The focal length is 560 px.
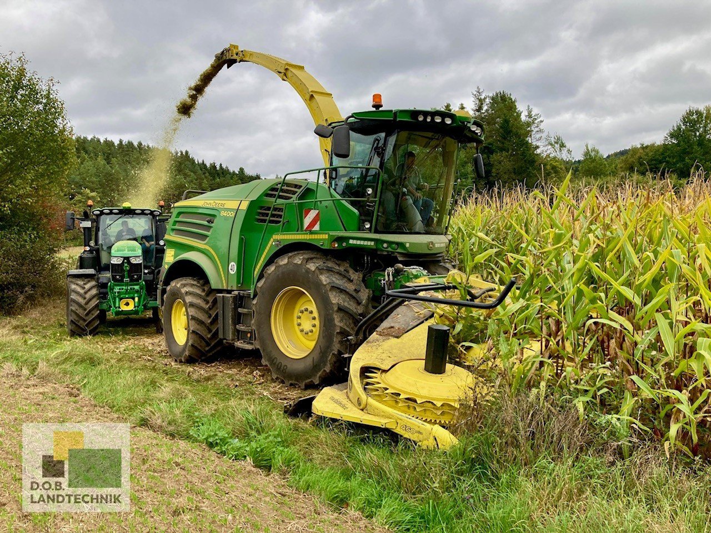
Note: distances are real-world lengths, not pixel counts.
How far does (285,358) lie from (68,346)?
2.70 m

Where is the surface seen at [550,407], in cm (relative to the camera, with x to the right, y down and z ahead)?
(98, 71, 282)

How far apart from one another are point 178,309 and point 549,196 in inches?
175

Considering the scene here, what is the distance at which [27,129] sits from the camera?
1177cm

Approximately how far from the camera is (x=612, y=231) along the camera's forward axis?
3.64 meters

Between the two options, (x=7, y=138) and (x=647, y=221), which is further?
(x=7, y=138)

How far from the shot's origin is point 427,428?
3025 mm

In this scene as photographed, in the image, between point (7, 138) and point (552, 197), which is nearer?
point (552, 197)

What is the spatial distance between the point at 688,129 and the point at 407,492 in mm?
40675

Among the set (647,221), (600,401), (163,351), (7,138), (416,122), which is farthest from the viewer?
(7,138)

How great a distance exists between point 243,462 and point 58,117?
12.0 meters

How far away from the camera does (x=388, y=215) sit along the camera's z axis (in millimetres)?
5066

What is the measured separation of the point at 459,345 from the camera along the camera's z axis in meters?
3.57

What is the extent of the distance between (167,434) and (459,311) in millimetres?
2059

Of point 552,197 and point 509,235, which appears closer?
point 509,235

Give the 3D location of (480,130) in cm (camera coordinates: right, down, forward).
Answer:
(117, -127, 527)

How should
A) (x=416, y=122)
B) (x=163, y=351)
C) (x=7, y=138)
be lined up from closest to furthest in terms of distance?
1. (x=416, y=122)
2. (x=163, y=351)
3. (x=7, y=138)

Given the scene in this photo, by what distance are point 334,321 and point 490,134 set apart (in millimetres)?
29704

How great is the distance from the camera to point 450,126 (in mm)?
5020

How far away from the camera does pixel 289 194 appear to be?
5.86 meters

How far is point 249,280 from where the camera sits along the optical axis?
19.7 ft

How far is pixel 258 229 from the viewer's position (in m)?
6.00

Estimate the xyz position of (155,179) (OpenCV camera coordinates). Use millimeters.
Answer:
(-4241, -1841, 11930)
